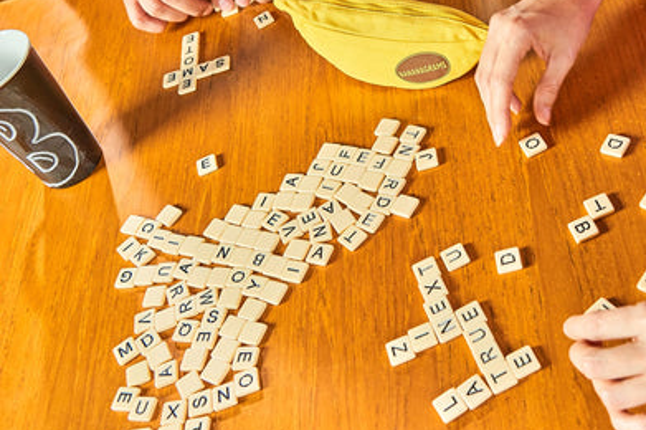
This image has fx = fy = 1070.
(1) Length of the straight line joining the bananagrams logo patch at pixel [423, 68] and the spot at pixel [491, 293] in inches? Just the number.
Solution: 8.8
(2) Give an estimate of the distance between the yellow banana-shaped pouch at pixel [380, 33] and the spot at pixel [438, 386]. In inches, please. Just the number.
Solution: 12.5
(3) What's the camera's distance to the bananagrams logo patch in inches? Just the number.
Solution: 36.9
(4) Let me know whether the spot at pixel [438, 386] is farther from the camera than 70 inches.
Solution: No.
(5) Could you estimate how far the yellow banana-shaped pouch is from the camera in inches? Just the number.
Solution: 36.6
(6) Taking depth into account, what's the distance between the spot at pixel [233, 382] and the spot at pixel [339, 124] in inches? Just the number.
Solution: 10.2
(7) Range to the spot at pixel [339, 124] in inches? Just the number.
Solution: 38.0
